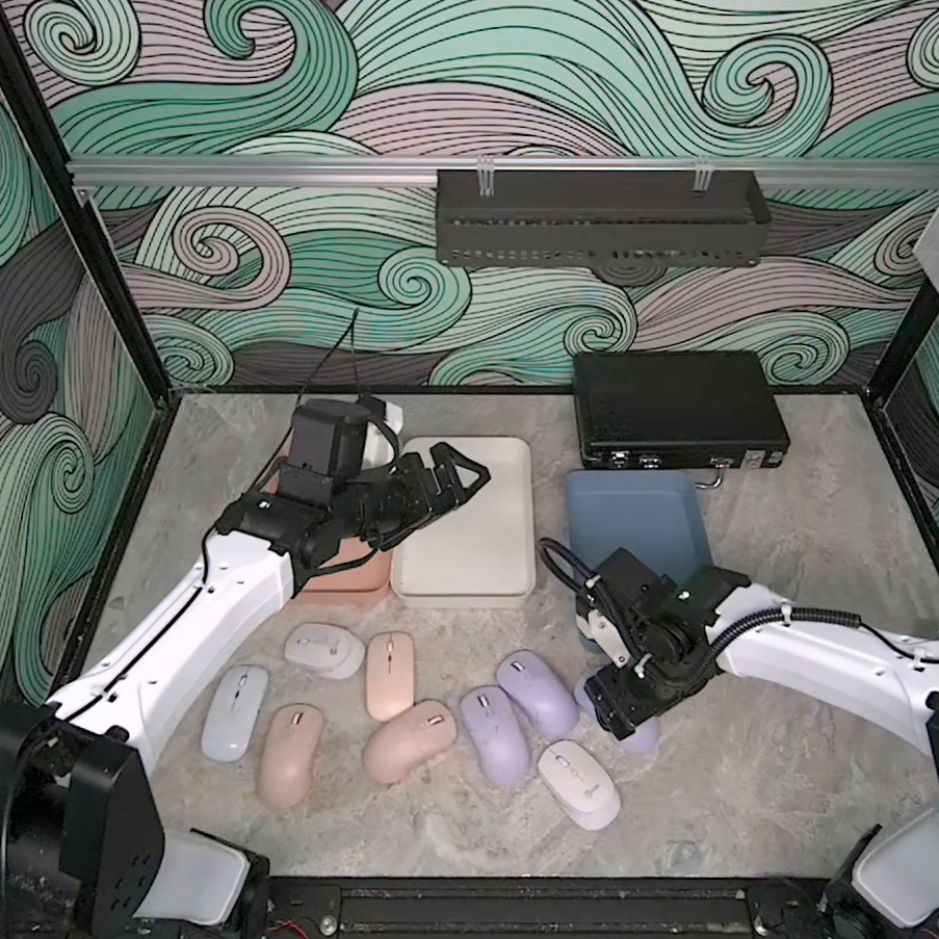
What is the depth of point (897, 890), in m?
0.604
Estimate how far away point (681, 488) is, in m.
1.081
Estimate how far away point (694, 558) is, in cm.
104.3
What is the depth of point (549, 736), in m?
0.872
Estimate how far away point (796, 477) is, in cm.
112.8
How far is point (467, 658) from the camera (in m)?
0.938
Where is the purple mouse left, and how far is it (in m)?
(503, 752), 0.845 m
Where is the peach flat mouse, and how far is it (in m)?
(390, 655), 0.918 m
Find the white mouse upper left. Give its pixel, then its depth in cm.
(335, 651), 91.1 cm
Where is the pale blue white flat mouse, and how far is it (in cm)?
(227, 731), 86.9 cm
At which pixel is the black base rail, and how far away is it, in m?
(532, 922), 0.764 m
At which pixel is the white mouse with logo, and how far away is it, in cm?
(574, 778), 82.1 cm
